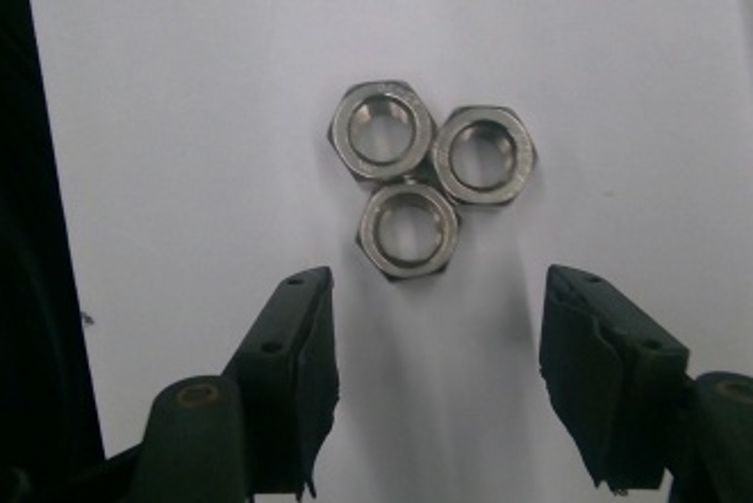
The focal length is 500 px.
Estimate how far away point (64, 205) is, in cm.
12.0
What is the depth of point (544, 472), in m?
0.117
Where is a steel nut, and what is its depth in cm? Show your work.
Pixel: (371, 99)
Edges: (353, 87), (409, 172)
Apparent size = √((409 − 353)² + (172 − 87)²) = 102 px
Actual size ≈ 2.2 cm
Distance = focal length × actual size ÷ apparent size = 500 × 2.2 ÷ 102 = 10.8 cm
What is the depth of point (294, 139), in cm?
11.7
